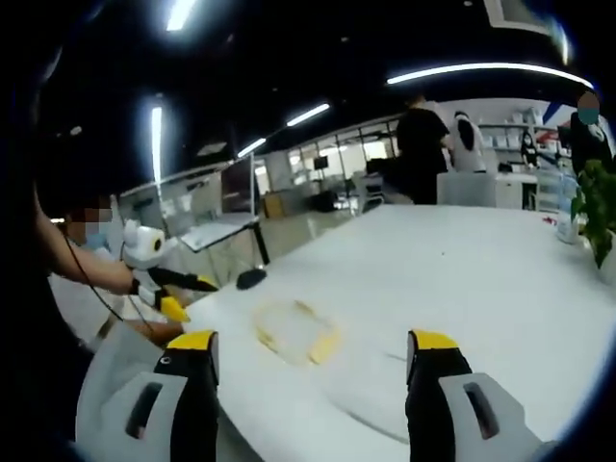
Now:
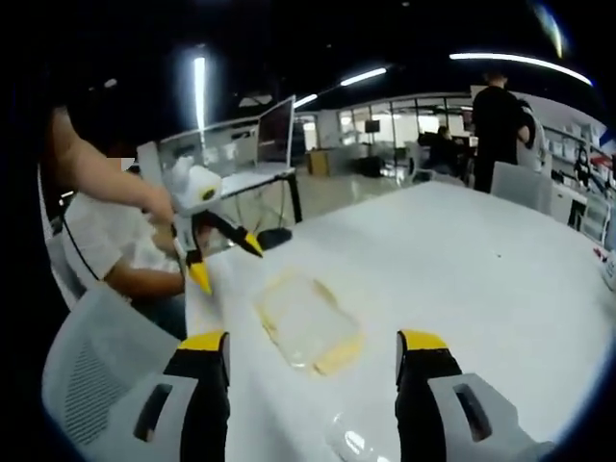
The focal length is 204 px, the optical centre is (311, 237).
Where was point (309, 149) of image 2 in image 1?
[263, 194]
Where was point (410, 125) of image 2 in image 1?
[357, 155]
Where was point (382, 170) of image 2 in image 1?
[335, 204]
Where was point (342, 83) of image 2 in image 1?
[288, 123]
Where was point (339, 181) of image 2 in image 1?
[295, 220]
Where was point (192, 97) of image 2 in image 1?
[150, 148]
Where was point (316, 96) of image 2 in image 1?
[265, 140]
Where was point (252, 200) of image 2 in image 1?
[222, 251]
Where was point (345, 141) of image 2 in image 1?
[296, 181]
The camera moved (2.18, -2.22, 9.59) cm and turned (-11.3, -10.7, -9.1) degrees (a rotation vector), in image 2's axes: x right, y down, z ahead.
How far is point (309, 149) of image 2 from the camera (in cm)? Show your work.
Match in image 1: (263, 194)
Lens distortion: small
With the camera's turn undone = (263, 194) rotated by (11.3, 10.7, 9.1) degrees = (311, 147)
Shift in x = 311 − 309 = 2 px, too small to triangulate
Estimated depth ≈ 504.4 cm
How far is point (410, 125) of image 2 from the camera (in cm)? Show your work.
Match in image 1: (357, 155)
Lens distortion: too large to triangulate
Estimated depth ≈ 399.2 cm
